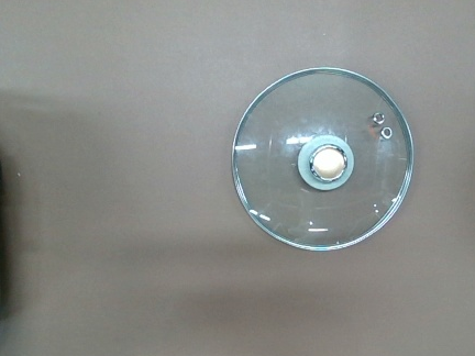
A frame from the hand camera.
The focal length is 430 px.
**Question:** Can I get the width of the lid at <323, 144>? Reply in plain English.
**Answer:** I'd say 23.7cm.

